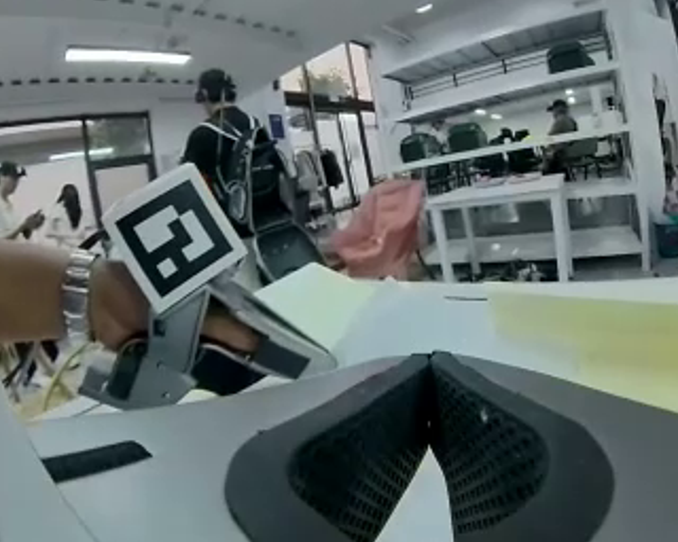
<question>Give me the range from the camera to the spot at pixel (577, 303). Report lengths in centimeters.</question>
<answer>Close to 21.8 cm.</answer>
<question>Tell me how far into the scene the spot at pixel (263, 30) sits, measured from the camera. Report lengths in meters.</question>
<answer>Somewhere near 3.006 m.</answer>
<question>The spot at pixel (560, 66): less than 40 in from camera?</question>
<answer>Nope.</answer>
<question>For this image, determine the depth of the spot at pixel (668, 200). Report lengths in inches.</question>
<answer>The spot at pixel (668, 200) sits about 55.7 in away.</answer>
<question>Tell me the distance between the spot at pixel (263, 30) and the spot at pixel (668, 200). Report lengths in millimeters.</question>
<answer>approx 4194 mm</answer>
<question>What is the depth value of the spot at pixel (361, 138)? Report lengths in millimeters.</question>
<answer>Approximately 5787 mm.</answer>
